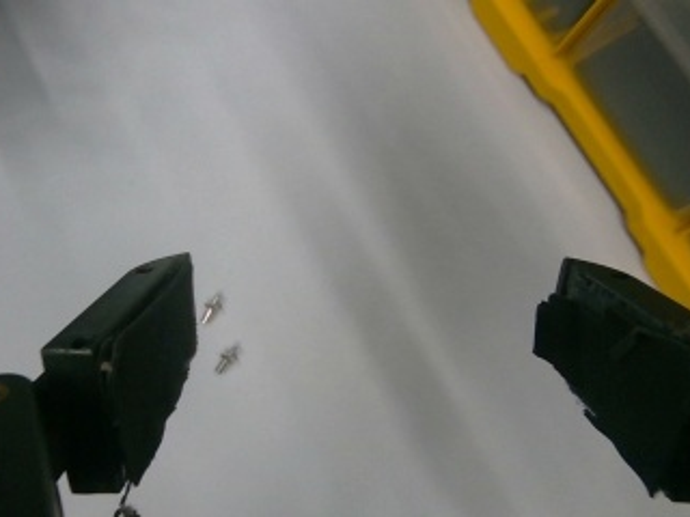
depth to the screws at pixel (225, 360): 0.26 m
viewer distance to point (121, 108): 0.28 m
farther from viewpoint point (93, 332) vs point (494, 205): Point (494, 205)
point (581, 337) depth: 0.09 m
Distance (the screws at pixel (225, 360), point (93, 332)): 0.20 m
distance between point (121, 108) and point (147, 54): 0.04 m
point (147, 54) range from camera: 0.28 m
